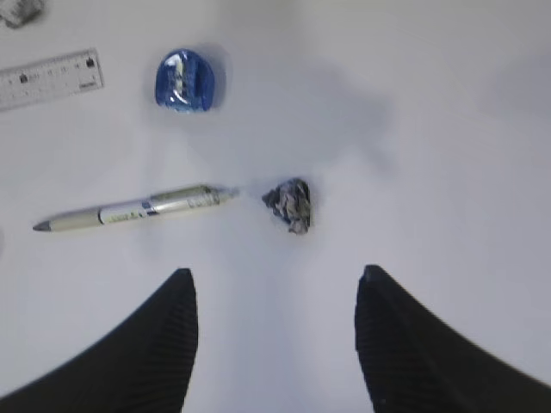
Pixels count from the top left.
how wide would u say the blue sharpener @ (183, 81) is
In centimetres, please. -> 3.8 centimetres
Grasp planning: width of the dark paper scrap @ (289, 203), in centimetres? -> 3.2 centimetres
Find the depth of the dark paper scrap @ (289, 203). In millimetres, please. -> 264 millimetres
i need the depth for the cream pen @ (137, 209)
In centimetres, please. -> 29.2 centimetres
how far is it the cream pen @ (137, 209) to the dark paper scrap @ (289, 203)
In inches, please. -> 4.3 inches
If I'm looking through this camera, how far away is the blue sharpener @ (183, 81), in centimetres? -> 27.5 centimetres
